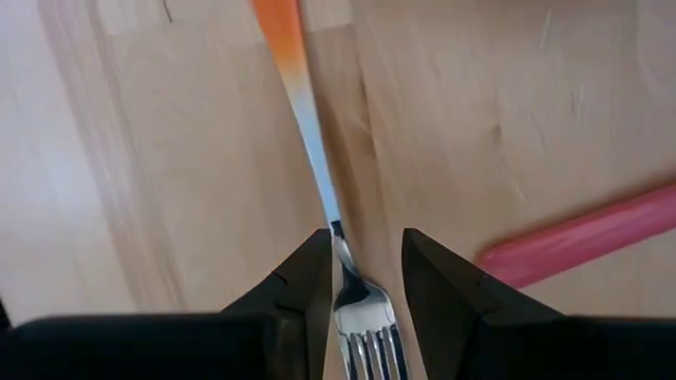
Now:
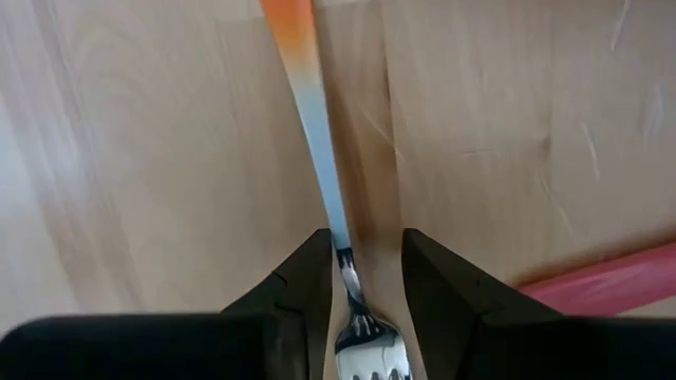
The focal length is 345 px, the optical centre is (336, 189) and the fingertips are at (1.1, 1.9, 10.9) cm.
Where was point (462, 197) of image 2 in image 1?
[431, 178]
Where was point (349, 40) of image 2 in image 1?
[331, 55]
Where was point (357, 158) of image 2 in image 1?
[343, 147]
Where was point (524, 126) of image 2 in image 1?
[476, 116]
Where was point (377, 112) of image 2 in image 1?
[357, 110]
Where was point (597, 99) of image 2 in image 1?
[535, 92]
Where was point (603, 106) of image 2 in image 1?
[540, 97]
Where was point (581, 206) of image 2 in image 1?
[533, 180]
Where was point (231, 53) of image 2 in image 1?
[242, 72]
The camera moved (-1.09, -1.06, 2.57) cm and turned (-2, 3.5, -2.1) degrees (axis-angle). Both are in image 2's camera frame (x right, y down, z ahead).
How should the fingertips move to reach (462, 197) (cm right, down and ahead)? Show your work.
Same point in image 1: (431, 178)
Lens distortion: small
With the camera's turn undone = (431, 178) rotated by (2, -3.5, 2.1) degrees = (409, 169)
Disparity in x = 409 - 462 = -53 px
Pixels from centre = 409 - 336 = 73 px
Depth = (focal length * move right - pixels from centre * move ahead) / disparity = (345 * (-1.09) - 73 * 2.57) / (-53) = (-376.05 - 187.61) / (-53) = -563.66 / (-53) = 10.6 cm
Right of the camera = (x - centre x) * depth / focal length = (462 - 336) * 10.6 / 345 = 3.9 cm
Down from the camera = (y - centre y) * depth / focal length = (197 - 189) * 10.6 / 345 = 0.2 cm
From the fingertips = (right, down, depth) - fingertips = (3.9, 0.2, 10.6) - (1.1, 1.9, 10.9) = (2.8, -1.7, -0.3) cm
Between the fingers? maybe
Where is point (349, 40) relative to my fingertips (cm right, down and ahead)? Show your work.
Same point in image 1: (331, 55)
Lens distortion: small
With the camera's turn undone = (331, 55) rotated by (2, -3.5, 2.1) degrees = (315, 40)
Disparity in x = 315 - 349 = -34 px
Pixels from centre = 315 - 336 = -21 px
Depth = (focal length * move right - pixels from centre * move ahead) / disparity = (345 * (-1.09) - (-21) * 2.57) / (-34) = (-376.05 - (-53.97)) / (-34) = -322.08 / (-34) = 9.5 cm
Right of the camera = (x - centre x) * depth / focal length = (349 - 336) * 9.5 / 345 = 0.4 cm
Down from the camera = (y - centre y) * depth / focal length = (40 - 189) * 9.5 / 345 = -4.1 cm
From the fingertips = (right, down, depth) - fingertips = (0.4, -4.1, 9.5) - (1.1, 1.9, 10.9) = (-0.7, -6.0, -1.4) cm
Between the fingers? no
